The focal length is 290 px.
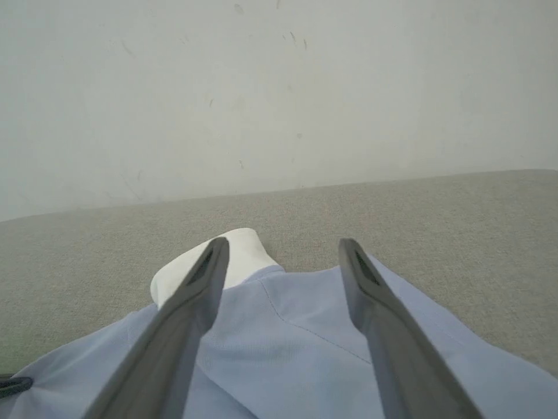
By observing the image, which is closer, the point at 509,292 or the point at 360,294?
the point at 360,294

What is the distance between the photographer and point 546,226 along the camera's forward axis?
0.966 feet

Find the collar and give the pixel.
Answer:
[240,256]

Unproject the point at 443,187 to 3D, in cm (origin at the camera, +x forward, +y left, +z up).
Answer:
(39.5, -23.0, 3.0)

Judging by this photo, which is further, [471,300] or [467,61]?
[467,61]

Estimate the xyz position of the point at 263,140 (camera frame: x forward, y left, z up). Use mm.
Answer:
(555, 31, 132)

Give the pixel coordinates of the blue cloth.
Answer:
(288, 349)

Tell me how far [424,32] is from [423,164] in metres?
0.23

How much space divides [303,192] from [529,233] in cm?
27.6

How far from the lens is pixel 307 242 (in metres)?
0.32

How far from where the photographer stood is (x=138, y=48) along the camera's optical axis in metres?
0.47

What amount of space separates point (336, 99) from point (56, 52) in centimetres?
48.7

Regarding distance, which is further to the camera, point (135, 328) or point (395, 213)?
point (395, 213)

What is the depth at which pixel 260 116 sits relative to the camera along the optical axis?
52.7cm

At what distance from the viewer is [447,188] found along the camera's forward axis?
390 millimetres

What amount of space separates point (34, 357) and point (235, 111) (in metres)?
0.43

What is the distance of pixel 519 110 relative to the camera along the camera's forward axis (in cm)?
49.1

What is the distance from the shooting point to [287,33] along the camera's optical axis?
0.45 metres

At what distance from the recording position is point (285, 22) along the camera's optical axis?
1.432 feet
